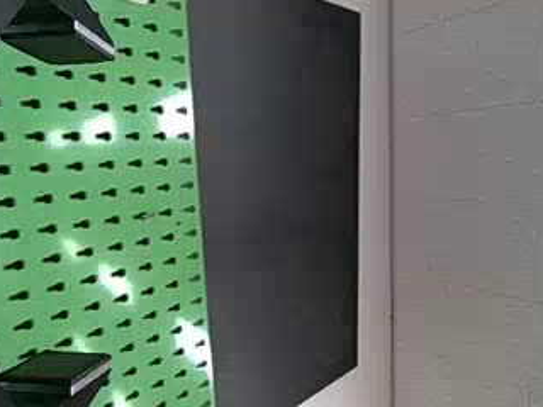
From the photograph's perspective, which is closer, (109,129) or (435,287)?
(109,129)

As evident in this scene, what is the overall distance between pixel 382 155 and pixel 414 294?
0.543 meters

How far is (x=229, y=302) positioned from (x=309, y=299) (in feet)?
0.943

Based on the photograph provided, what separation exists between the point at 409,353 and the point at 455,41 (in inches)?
45.13

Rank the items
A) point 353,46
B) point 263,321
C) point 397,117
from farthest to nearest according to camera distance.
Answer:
point 397,117 → point 353,46 → point 263,321

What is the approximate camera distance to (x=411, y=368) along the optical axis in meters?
1.414

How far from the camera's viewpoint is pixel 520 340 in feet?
3.562

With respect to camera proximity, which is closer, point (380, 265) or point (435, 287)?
point (435, 287)

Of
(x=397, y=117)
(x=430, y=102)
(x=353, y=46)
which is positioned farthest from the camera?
(x=397, y=117)

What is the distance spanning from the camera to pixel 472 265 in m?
1.176

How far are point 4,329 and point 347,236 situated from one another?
89.3 centimetres

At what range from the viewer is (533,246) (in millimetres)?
1027

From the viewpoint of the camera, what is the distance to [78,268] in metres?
0.641

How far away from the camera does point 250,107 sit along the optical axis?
899 millimetres

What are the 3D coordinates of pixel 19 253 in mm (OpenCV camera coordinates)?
(-390, 78, 587)

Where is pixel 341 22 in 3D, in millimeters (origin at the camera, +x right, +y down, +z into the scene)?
(208, -531, 1064)

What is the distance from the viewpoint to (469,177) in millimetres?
1147

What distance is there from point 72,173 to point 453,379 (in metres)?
1.370

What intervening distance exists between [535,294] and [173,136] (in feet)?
3.609

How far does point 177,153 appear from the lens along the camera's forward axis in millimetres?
732

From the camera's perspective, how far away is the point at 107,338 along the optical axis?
0.680 m

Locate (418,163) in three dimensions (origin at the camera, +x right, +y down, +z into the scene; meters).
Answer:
(0.527, -0.143, 1.282)

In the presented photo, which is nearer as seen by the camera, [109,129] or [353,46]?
[109,129]
